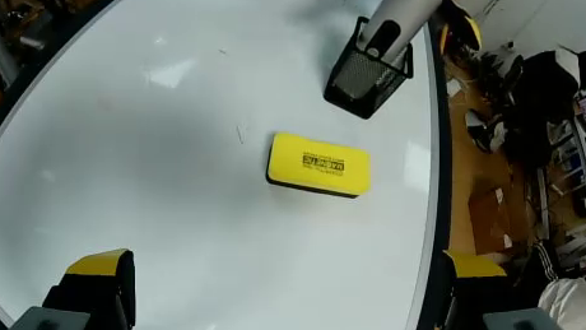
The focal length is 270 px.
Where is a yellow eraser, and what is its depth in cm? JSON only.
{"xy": [306, 165], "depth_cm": 27.4}
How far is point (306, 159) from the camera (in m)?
0.276
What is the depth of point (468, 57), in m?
2.064
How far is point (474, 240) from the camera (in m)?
1.186
